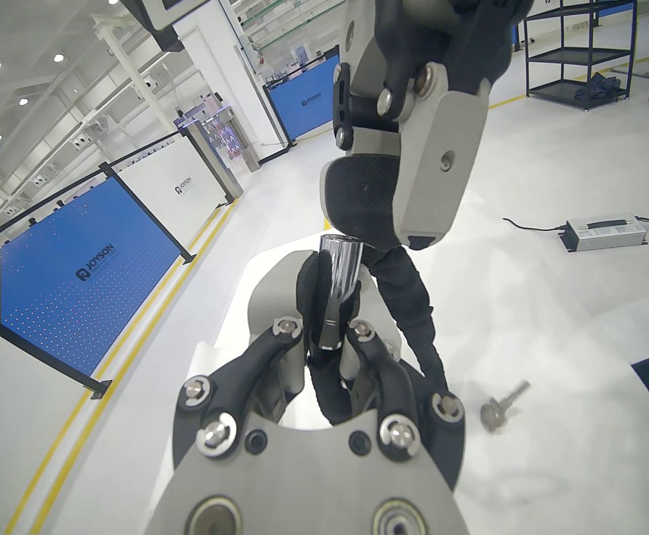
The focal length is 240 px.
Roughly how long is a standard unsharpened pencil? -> A standard unsharpened pencil is about 19 centimetres long.
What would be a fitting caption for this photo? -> A robotic gripper holds a shiny metal cylinder over a white surface in a bright industrial space.
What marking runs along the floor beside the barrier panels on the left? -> Yellow lines run along the floor beside the panels.
Of the point seen at column 500, row 412 and the surface at column 116, row 173, which one is farther from the camera? Answer in a sentence. -> That's the surface at column 116, row 173.
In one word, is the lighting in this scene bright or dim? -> Bright
what's the real distance the surface at column 116, row 173 to the point seen at column 500, row 412
Use meters. Tell me briefly. -> Around 2.99 m.
I want to know how far the surface at column 58, row 415 is from the camera. Use meters. Answer in a sentence. -> The depth is 1.50 m.
